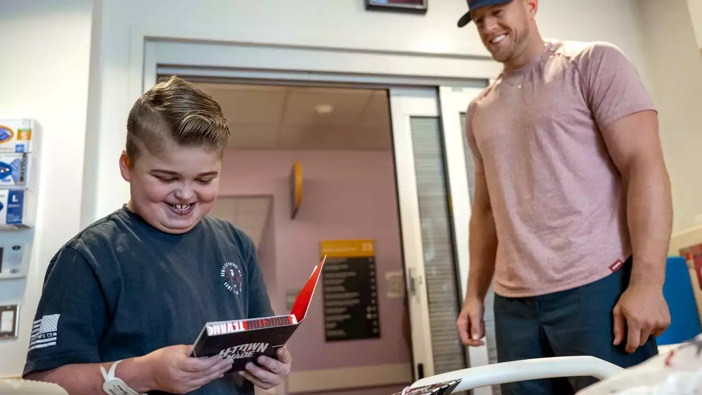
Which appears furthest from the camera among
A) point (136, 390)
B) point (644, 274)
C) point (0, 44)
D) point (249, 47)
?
point (249, 47)

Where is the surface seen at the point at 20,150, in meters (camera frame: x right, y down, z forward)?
(-0.93, -0.13, 1.47)

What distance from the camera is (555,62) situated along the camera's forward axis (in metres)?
1.27

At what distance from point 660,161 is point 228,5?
150 centimetres

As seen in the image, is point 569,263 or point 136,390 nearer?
point 136,390

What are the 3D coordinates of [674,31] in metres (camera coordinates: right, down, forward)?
(1.29, -0.66, 2.10)

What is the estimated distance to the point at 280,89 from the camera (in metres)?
2.99

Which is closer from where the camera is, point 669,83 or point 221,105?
point 669,83

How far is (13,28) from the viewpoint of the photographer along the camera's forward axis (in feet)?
5.25

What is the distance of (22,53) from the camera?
5.20 ft

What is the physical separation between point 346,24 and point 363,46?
0.37 feet

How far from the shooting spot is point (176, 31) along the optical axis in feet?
6.03

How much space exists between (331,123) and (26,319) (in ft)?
8.06

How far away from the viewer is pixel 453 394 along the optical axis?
1860mm

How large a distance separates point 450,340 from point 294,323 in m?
1.33

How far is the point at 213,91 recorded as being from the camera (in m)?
2.98

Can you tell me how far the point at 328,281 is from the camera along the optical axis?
371cm

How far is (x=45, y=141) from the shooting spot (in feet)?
5.04

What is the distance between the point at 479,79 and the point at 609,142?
105 cm

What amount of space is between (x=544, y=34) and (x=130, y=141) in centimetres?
183

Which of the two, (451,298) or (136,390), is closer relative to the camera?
(136,390)

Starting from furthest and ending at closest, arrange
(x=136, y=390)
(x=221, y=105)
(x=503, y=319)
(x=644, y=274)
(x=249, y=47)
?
(x=221, y=105) → (x=249, y=47) → (x=503, y=319) → (x=644, y=274) → (x=136, y=390)

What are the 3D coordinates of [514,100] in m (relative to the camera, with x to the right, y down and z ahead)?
(0.41, -0.24, 1.32)
